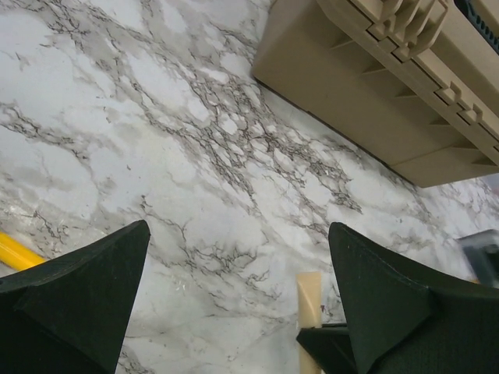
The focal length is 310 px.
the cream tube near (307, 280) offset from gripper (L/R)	5.9 cm right
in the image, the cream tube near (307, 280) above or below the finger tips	below
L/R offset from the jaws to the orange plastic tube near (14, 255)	17.9 cm left
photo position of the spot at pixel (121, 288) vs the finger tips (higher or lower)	lower
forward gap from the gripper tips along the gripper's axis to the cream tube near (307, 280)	3.9 cm
